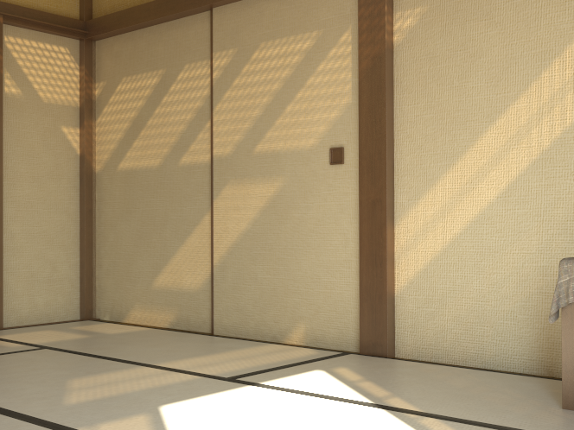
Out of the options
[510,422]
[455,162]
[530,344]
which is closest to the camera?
[510,422]

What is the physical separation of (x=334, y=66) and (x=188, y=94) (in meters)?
1.32

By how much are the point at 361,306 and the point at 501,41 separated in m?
1.61

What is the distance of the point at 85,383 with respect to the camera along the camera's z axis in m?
3.54

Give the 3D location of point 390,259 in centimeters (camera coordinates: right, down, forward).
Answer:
(57, 25, 424)

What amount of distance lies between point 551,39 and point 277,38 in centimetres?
180

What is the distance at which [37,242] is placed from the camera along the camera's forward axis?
5838mm

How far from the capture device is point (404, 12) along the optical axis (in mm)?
4244

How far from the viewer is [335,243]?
4.55m

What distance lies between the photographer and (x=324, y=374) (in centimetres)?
373

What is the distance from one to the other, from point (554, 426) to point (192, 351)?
2.28 metres

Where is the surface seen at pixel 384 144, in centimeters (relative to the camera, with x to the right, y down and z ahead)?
(54, -39, 424)

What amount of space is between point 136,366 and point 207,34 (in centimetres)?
246

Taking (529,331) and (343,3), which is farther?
(343,3)

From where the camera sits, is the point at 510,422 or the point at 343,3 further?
the point at 343,3

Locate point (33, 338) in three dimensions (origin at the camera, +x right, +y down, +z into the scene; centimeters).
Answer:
(-165, 81, 499)

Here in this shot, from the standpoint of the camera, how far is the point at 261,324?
16.2 ft

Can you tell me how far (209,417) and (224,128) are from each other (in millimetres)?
2654

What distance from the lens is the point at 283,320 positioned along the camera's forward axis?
4809mm

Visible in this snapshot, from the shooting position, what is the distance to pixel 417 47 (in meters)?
4.19

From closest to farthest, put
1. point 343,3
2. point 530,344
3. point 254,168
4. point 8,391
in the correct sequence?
point 8,391
point 530,344
point 343,3
point 254,168

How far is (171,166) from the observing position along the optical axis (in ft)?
18.2

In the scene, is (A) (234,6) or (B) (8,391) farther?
(A) (234,6)
